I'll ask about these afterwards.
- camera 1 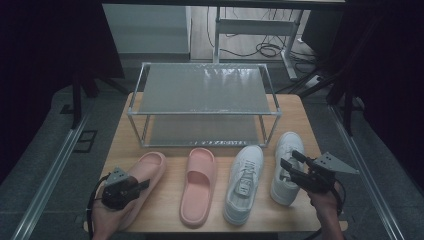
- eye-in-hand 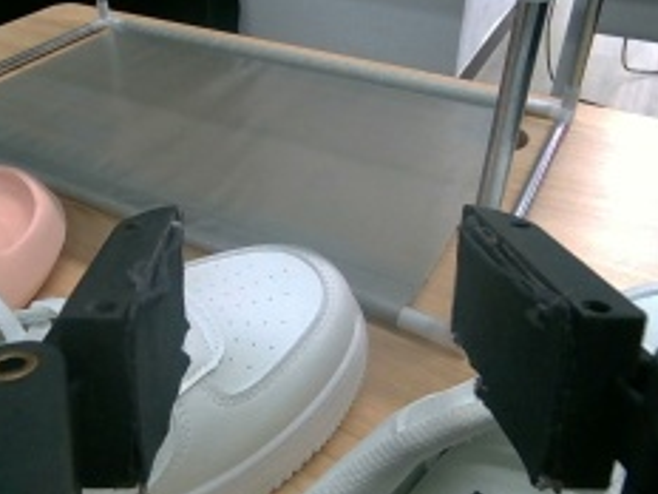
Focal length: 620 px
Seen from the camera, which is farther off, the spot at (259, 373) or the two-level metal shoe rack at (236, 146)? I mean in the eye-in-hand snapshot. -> The two-level metal shoe rack at (236, 146).
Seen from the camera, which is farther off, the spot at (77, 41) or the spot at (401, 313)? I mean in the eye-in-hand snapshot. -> The spot at (77, 41).
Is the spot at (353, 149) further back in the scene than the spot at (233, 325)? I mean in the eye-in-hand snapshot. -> Yes.
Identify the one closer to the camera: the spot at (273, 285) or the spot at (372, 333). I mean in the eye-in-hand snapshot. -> The spot at (273, 285).
